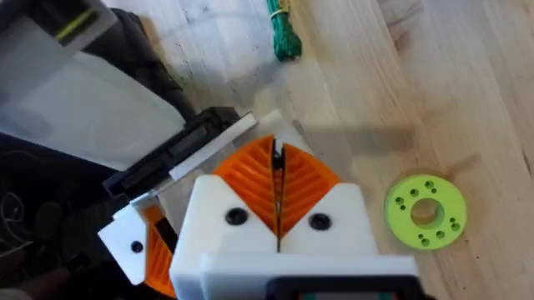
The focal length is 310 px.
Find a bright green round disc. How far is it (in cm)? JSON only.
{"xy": [429, 234], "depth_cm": 35.8}
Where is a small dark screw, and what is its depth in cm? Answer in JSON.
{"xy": [236, 217], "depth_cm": 12.9}
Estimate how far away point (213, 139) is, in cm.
20.4
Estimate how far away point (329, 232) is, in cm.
12.3
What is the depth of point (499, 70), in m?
0.36
